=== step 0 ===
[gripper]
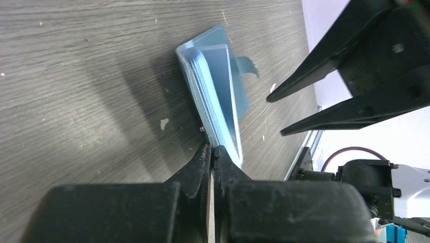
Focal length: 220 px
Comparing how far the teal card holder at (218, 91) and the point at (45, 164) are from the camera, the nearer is the point at (45, 164).
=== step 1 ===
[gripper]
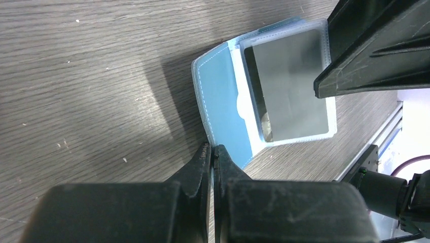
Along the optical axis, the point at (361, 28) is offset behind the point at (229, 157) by 3 cm.
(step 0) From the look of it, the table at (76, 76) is 13 cm from the camera.
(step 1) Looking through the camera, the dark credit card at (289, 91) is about 17 cm away.
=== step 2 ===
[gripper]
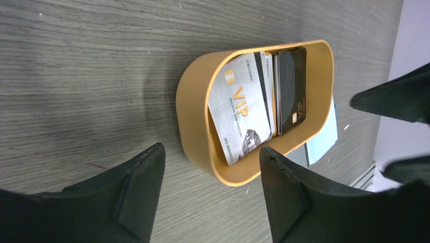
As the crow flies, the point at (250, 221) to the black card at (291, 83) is 17 cm.
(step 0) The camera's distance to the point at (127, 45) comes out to 15 cm.
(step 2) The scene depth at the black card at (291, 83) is 23 cm.
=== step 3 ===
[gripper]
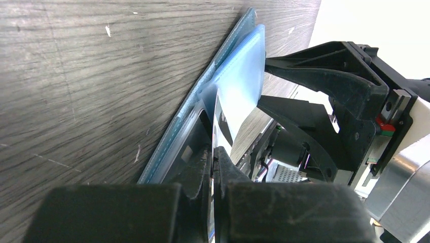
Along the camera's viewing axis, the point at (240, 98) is 18 cm out.
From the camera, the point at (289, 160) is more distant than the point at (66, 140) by 33 cm.
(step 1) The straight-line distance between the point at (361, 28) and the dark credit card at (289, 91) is 6 cm.
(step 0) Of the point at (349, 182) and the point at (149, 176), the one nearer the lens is the point at (149, 176).
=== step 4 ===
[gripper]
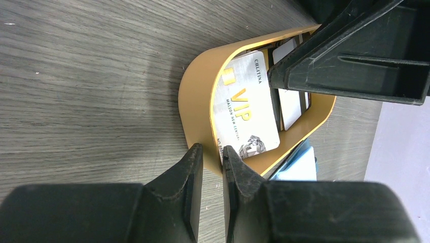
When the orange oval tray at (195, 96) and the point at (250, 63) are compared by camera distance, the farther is the point at (250, 63).
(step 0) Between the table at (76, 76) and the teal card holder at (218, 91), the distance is 9 cm.
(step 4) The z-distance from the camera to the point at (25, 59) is 10 cm.
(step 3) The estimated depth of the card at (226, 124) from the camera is 18 cm.
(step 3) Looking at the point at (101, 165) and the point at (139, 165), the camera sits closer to the point at (101, 165).
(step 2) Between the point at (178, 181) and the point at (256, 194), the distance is 12 cm.
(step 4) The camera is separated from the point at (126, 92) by 13 cm.
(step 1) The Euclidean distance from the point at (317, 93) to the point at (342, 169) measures 26 cm.
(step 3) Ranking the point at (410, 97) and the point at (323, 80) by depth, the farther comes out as the point at (323, 80).
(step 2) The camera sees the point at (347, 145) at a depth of 46 cm.
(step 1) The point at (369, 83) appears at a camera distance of 13 cm.
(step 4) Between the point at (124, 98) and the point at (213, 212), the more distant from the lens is the point at (213, 212).
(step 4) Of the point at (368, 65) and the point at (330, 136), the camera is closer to the point at (368, 65).
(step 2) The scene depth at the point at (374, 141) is 63 cm.
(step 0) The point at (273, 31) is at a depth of 37 cm.
